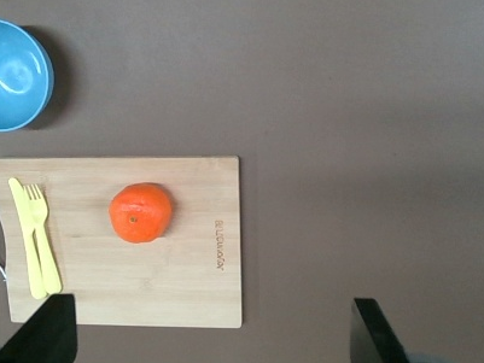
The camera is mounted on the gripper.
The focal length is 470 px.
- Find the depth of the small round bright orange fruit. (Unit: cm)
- 56.1 cm
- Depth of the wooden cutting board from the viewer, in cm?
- 63.5 cm
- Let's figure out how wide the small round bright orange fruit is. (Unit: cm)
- 7.6 cm
